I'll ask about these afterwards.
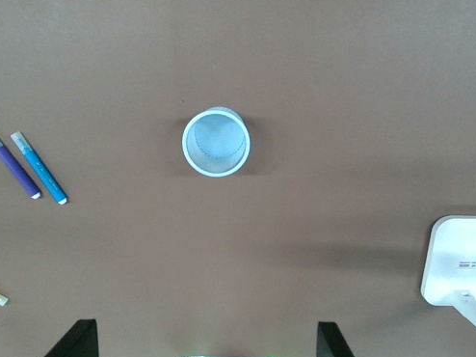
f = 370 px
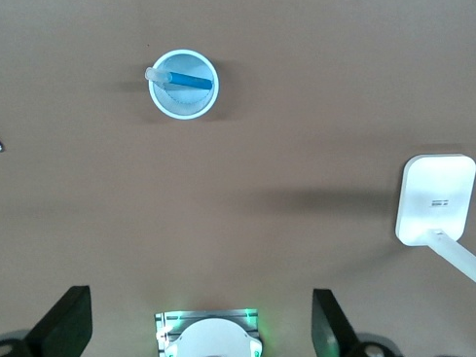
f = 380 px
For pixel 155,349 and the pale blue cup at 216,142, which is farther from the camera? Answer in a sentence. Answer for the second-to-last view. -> When pixel 155,349 and the pale blue cup at 216,142 are compared by camera distance, the farther is pixel 155,349.
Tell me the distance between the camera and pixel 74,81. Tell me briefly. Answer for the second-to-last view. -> The camera sees pixel 74,81 at a depth of 0.572 meters.
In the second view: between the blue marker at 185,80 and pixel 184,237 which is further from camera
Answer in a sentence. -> When the blue marker at 185,80 and pixel 184,237 are compared by camera distance, the farther is pixel 184,237.
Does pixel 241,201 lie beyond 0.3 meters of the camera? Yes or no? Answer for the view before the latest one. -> Yes.
